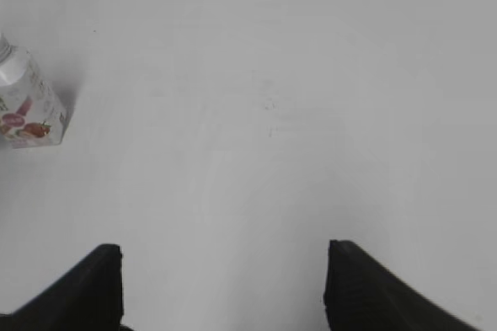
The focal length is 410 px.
### Relative to my gripper, is the bottle at (26, 109) on the left or the right?
left

### How far forward is the bottle at (26, 109), measured from the fingertips along where the gripper points? [millimeters] Leave out the unit.
287

